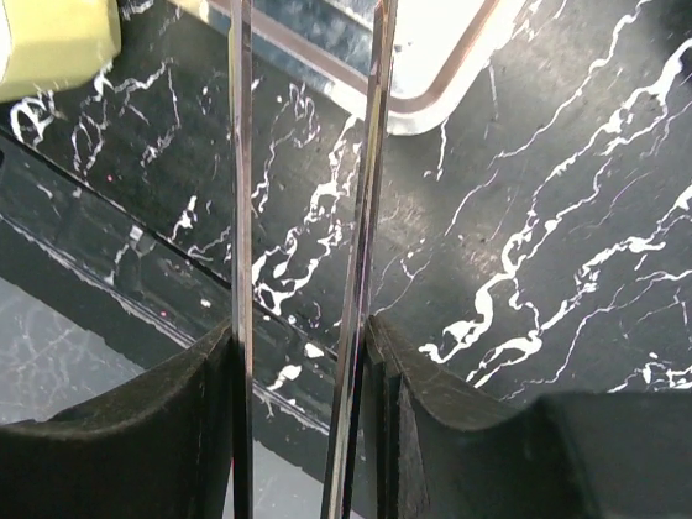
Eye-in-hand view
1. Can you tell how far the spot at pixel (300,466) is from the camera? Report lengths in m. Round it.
0.44 meters.
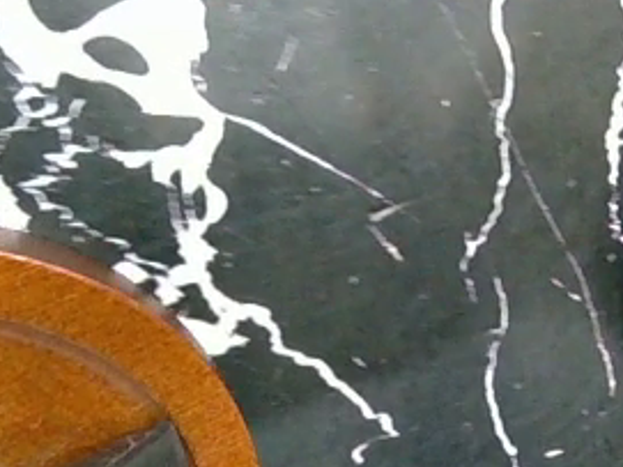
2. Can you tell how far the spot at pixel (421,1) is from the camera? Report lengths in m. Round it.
0.15 meters.
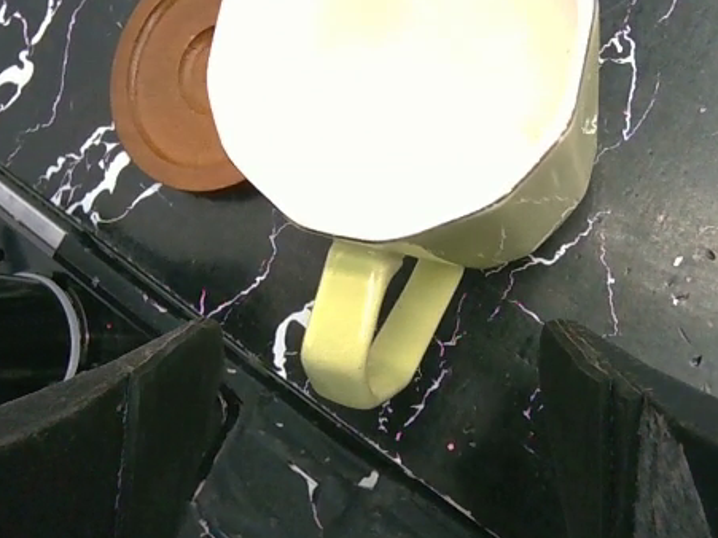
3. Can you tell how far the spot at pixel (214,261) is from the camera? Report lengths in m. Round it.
0.27 meters.
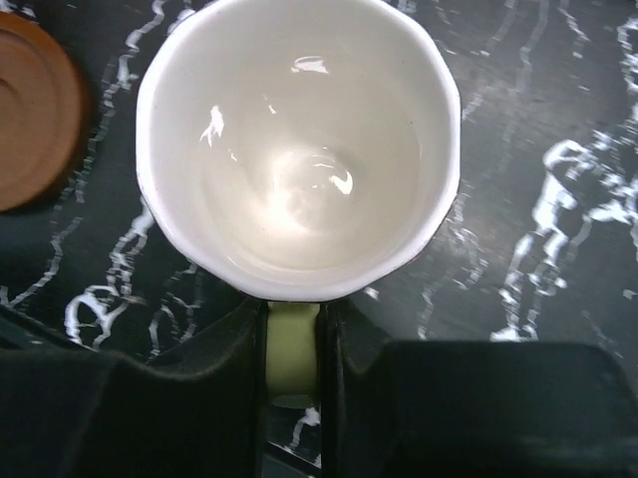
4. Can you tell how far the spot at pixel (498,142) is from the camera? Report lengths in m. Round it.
0.21 meters.
